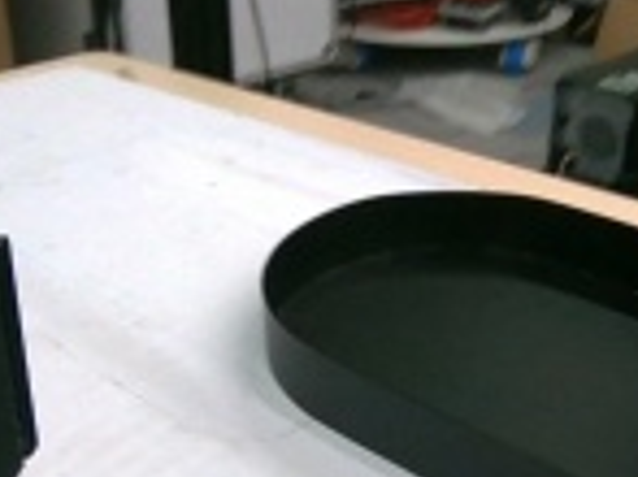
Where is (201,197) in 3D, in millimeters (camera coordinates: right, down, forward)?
(-61, -22, 507)

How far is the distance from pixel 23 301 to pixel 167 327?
7.1 cm

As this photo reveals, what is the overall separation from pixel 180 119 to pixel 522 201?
0.283 meters

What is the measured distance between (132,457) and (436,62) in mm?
2512

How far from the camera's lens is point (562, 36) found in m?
2.763

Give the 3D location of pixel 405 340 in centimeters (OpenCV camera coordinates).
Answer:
(3.5, 4.0, 37.3)

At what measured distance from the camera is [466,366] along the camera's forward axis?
1.168 ft

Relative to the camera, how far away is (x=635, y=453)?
1.008 ft

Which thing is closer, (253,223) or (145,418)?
(145,418)

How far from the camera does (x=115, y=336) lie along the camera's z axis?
0.384 metres

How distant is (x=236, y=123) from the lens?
0.622 m

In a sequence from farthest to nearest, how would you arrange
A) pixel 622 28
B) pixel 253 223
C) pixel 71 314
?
pixel 622 28
pixel 253 223
pixel 71 314

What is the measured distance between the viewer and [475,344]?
370mm

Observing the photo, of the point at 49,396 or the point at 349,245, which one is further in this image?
the point at 349,245

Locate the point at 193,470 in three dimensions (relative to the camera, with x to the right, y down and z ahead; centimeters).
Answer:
(-4.0, 7.5, 31.0)

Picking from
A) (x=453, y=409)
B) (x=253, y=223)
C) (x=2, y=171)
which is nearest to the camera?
(x=453, y=409)

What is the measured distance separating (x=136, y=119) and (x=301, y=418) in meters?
0.352

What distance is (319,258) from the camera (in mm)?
414

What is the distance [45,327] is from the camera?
39.4 cm

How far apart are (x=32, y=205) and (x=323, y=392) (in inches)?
9.87

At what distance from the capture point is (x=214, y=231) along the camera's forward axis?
469 millimetres

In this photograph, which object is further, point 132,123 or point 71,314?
point 132,123

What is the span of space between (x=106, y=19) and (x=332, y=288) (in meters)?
1.687
